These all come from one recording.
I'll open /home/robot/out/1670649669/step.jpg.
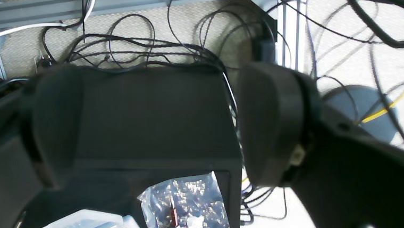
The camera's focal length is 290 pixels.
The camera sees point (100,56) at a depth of 49.7 cm.
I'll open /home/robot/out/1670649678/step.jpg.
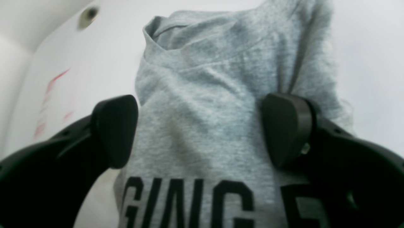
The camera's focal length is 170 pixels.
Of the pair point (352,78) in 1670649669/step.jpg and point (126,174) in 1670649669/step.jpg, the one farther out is point (352,78) in 1670649669/step.jpg.
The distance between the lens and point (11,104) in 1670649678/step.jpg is 34.8 cm.
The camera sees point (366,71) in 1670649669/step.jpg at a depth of 56.6 cm.
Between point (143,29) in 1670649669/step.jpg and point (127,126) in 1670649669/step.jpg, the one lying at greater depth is point (143,29) in 1670649669/step.jpg.
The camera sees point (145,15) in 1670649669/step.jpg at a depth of 48.2 cm.
